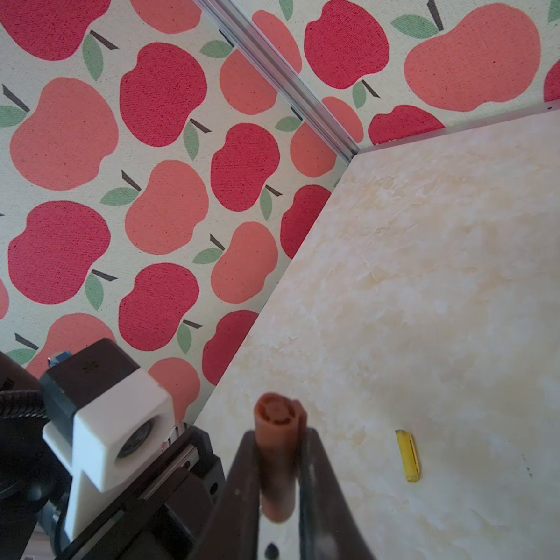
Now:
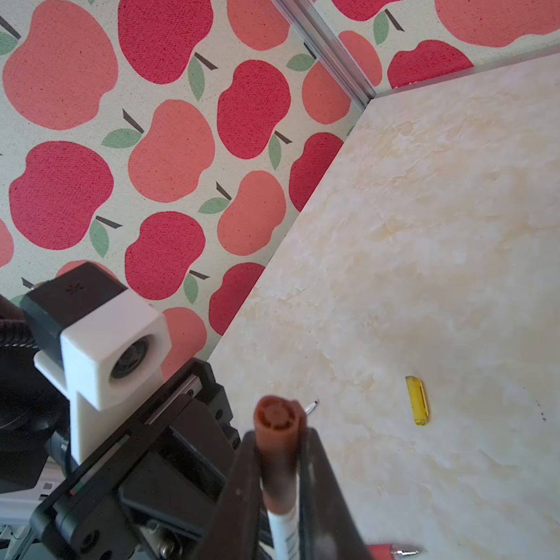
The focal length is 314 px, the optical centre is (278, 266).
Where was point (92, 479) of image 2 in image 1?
moved
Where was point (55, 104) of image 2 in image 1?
[58, 167]
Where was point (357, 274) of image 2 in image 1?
[346, 323]
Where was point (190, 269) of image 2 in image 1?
[183, 319]
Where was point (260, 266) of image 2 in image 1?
[253, 314]
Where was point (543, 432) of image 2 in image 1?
[531, 489]
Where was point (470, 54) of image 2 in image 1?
[440, 117]
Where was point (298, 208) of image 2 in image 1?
[289, 255]
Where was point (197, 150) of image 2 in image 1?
[191, 204]
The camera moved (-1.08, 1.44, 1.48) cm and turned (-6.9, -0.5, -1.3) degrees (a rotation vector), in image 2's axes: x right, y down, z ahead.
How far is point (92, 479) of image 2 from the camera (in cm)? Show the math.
Same point in image 1: it moved, so can't triangulate
Depth by eye ≈ 14.0 cm
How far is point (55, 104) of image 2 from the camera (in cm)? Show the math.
Same point in image 1: (58, 167)
Lens distortion: small, but non-square pixels can throw off triangulation
Depth by eye ≈ 52.2 cm
